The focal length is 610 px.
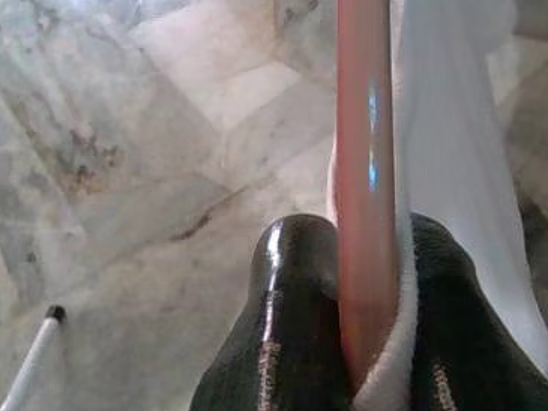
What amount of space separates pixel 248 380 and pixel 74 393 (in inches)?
41.25

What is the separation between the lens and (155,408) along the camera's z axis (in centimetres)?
93.3

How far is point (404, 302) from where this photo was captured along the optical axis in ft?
0.209

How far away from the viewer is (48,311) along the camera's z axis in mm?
1073

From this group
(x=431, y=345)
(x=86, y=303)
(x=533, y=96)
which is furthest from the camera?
(x=86, y=303)

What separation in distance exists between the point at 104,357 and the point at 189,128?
0.414 meters

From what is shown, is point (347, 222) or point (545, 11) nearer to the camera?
point (347, 222)

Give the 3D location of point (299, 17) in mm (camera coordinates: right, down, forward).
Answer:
(46, -331, 1078)

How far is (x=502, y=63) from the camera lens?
0.887 metres

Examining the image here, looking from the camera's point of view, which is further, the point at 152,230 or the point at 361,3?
the point at 152,230

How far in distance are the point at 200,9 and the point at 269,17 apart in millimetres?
166

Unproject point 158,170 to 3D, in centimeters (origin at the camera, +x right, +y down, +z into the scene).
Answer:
(-20.2, -6.2, 109.4)

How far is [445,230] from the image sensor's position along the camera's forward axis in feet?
0.243

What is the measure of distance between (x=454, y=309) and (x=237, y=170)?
0.958 meters

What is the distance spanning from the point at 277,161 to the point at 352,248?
0.920 m

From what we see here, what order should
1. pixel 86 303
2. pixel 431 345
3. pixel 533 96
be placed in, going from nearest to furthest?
pixel 431 345, pixel 533 96, pixel 86 303

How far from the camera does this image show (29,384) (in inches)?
39.55

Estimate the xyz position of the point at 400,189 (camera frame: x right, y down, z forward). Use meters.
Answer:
(0.015, -0.002, 0.070)

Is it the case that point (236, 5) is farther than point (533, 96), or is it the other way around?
point (236, 5)

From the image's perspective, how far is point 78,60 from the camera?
131.3 cm

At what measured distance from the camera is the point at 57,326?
3.491ft

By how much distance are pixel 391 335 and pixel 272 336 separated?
0.040 ft

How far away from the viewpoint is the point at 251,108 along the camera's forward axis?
3.439 ft
